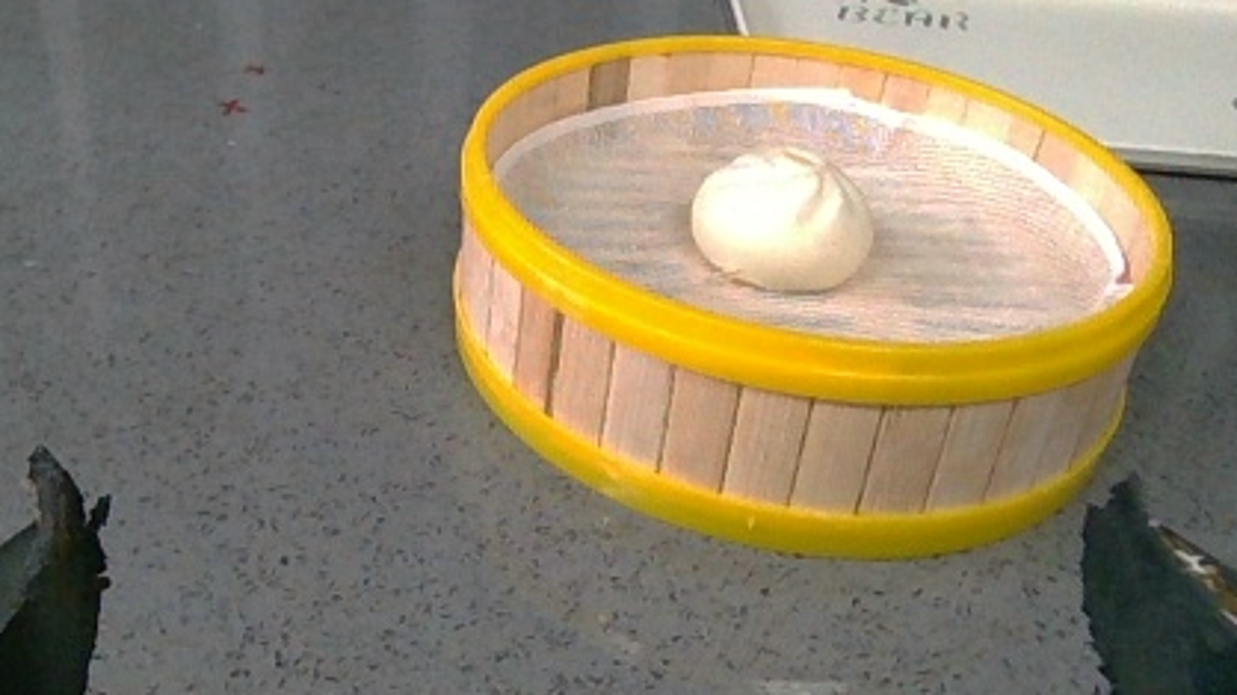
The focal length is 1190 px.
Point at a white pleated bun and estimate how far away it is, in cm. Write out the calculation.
Position in the image: (782, 214)
Edges: (691, 221), (871, 221)
Apparent size = 871 - 691 = 180 px
Real size ≈ 5.6 cm
Depth = focal length · real size / apparent size = 1190 · 5.6 / 180 = 37.0 cm
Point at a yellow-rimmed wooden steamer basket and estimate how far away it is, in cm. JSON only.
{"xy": [806, 430], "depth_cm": 29.5}
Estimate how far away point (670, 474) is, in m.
0.314
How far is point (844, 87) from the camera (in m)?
0.461
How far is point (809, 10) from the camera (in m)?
0.711
